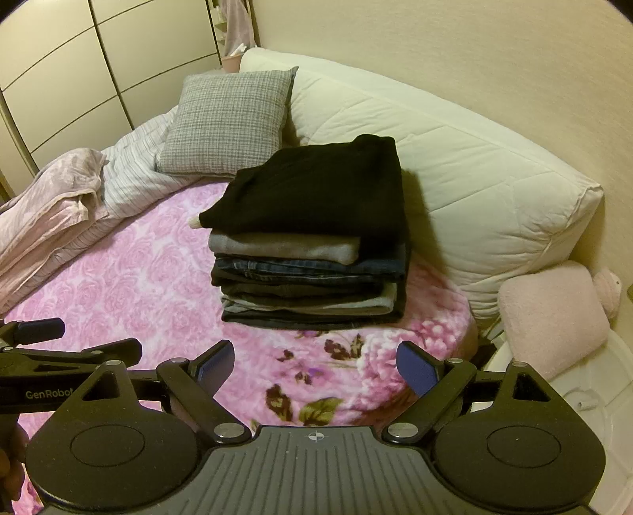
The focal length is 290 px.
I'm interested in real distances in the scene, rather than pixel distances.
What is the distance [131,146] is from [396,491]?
1.326 meters

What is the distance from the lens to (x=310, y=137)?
77.5 cm

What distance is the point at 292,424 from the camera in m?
0.436

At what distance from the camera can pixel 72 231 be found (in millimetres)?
695

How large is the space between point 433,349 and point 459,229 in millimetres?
210

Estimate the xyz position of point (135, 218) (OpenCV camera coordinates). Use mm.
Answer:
(-566, -195, 825)

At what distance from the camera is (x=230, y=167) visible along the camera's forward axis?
2.653ft

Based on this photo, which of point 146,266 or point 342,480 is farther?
point 146,266

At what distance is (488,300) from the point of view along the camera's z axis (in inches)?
19.58

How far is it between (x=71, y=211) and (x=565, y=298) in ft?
3.930

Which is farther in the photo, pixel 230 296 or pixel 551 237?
pixel 230 296

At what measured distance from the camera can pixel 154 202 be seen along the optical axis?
33.51 inches

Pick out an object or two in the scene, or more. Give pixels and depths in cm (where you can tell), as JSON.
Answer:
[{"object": "white tub", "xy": [594, 408]}, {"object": "long cream bolster", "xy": [455, 166], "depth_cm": 44.9}, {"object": "pink rose-patterned bedspread", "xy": [119, 285], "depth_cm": 67.6}, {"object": "pink plush", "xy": [550, 317], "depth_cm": 37.5}, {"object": "black garment", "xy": [317, 186], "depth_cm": 41.1}, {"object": "grey checked cushion", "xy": [230, 123], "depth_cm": 76.2}]

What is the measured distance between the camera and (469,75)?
0.461 meters

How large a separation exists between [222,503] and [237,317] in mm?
527

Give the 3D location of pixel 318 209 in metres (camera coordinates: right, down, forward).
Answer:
(0.007, -0.093, 0.389)

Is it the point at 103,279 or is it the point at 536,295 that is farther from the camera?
the point at 103,279

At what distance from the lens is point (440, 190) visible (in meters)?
0.475
